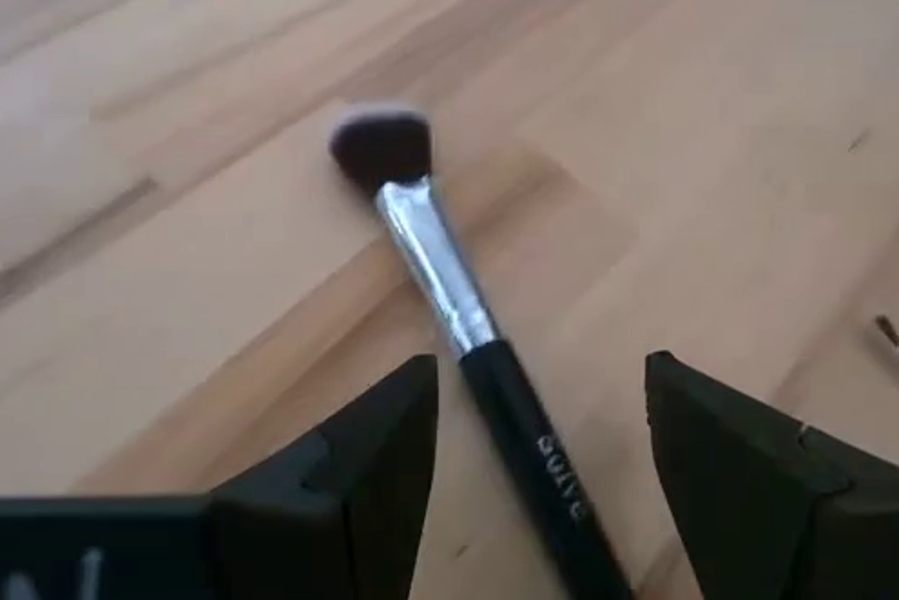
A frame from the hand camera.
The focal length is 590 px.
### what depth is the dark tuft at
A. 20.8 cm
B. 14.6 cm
B

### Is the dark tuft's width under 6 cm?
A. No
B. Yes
B

